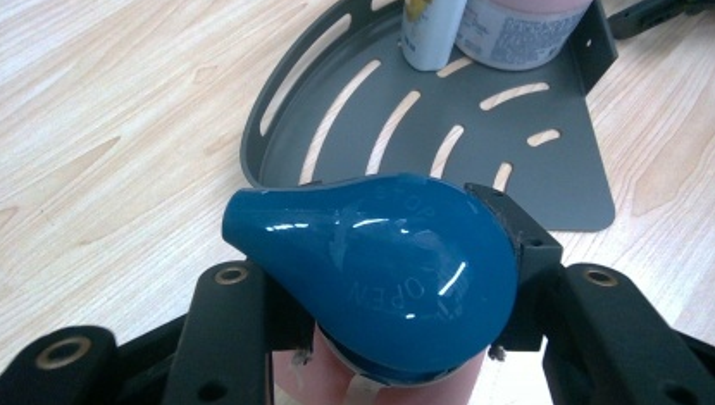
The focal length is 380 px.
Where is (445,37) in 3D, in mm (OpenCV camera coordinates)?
(58, -110, 246)

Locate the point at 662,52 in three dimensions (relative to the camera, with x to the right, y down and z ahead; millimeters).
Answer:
(234, -115, 284)

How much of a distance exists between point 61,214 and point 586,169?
0.335m

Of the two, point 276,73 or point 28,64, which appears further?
point 28,64

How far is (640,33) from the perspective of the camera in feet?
0.912

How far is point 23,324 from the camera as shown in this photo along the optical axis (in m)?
0.206

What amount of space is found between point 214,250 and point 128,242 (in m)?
0.054

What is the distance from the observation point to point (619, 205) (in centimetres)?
23.3

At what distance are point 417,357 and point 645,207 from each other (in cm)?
23.6

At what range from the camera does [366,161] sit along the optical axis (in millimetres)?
244

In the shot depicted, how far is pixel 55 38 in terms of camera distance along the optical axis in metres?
0.290

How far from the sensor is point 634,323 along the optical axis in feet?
0.197

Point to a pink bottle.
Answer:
(398,383)

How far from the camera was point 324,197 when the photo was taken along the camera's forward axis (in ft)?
0.259

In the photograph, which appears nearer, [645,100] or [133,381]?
[133,381]

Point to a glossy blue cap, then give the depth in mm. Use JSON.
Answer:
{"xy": [381, 273], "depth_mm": 70}

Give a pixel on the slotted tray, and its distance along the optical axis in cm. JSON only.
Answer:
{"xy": [529, 168], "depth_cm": 24.3}

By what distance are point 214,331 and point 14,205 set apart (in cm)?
26.0

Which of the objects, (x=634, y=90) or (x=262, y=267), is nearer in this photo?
(x=262, y=267)

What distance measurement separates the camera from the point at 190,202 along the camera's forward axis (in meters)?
0.234
